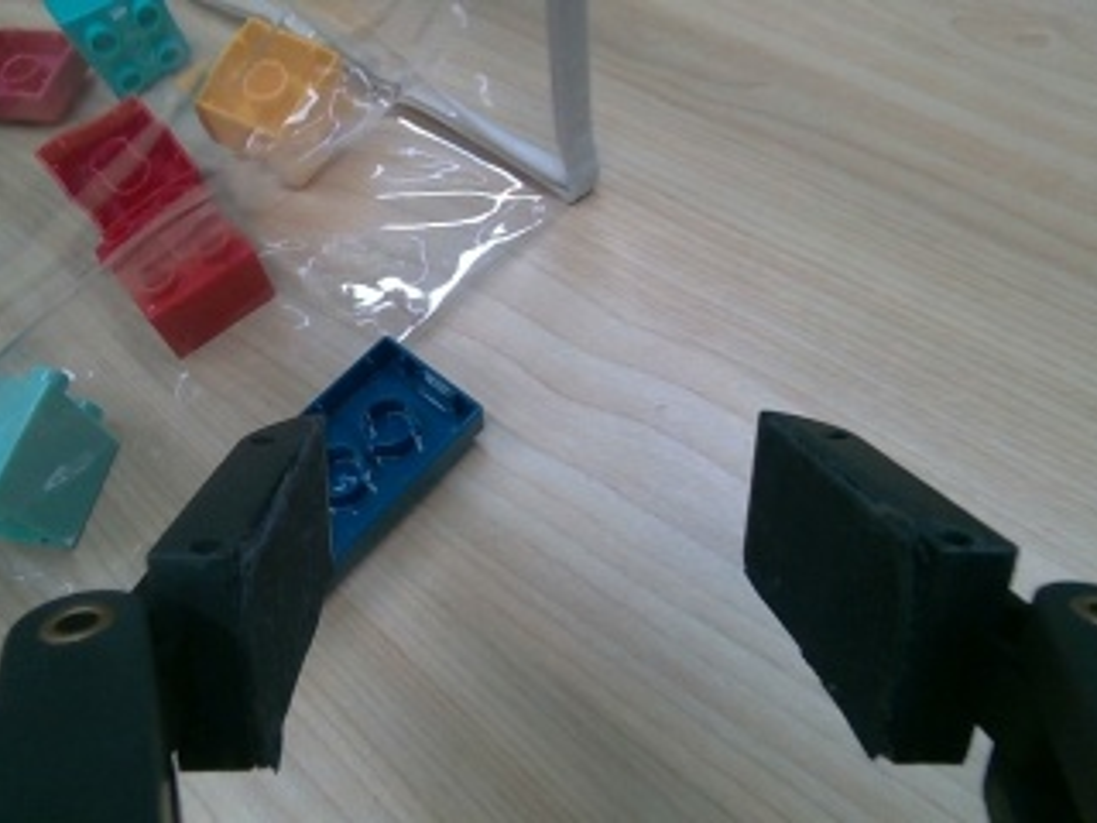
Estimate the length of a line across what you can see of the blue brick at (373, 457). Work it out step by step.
Physical span ≈ 3.4 cm
Edge pixels: (316, 400), (418, 502)
Span in pixels = √((418 − 316)² + (502 − 400)²) = 144 px
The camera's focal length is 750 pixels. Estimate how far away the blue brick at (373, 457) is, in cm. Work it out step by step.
Depth = focal length × physical span ÷ span in pixels = 750 × 3.4 ÷ 144 = 17.7 cm
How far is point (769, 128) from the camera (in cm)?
22.0
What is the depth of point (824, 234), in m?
0.200
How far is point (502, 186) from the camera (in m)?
0.217
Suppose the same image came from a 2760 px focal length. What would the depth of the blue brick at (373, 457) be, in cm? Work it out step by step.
Depth = focal length × physical span ÷ span in pixels = 2760 × 3.4 ÷ 144 = 65.2 cm
